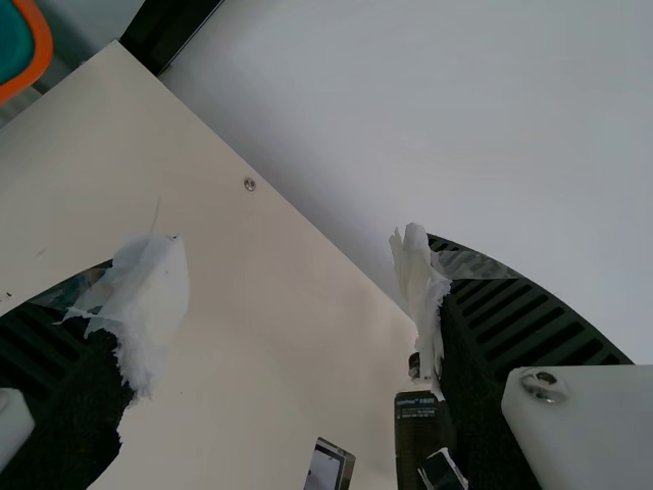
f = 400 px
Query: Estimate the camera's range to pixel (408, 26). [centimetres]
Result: About 30.7 centimetres
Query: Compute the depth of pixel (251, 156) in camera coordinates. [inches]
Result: About 17.2 inches
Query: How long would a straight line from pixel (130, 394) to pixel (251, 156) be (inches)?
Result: About 14.5 inches
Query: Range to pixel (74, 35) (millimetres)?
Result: About 368 millimetres
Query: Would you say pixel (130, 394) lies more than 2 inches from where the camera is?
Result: Yes
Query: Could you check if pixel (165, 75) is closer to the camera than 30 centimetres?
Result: No
